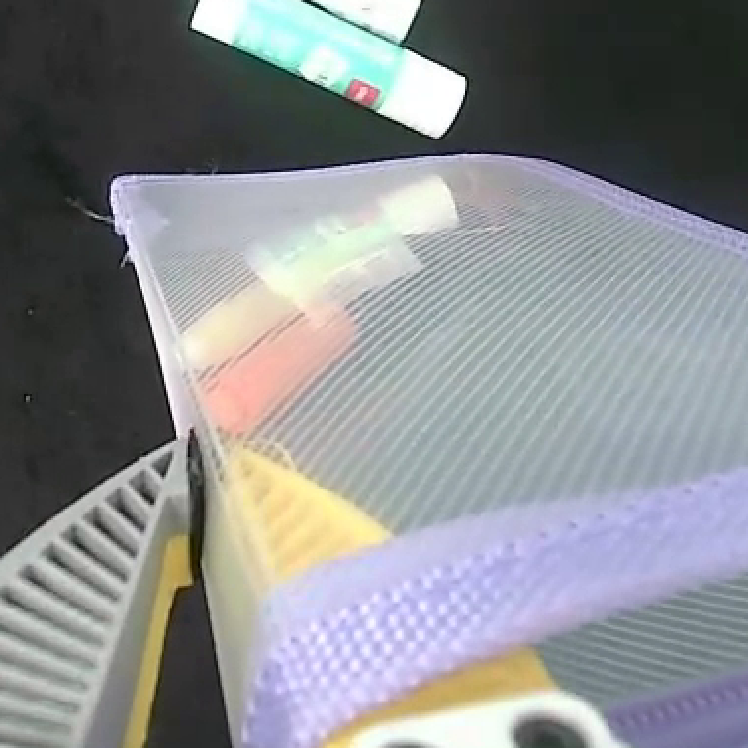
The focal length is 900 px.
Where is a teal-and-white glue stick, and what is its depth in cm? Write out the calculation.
Pixel: (250, 14)
Edge pixels: (314, 84), (343, 21)
Size in the image = √((343 − 314)² + (84 − 21)²) = 69 px
Actual size ≈ 2.2 cm
Distance = focal length × actual size ÷ size in the image = 900 × 2.2 ÷ 69 = 28.7 cm
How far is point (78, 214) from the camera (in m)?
0.271
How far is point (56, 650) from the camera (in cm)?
9.0
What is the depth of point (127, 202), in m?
0.270
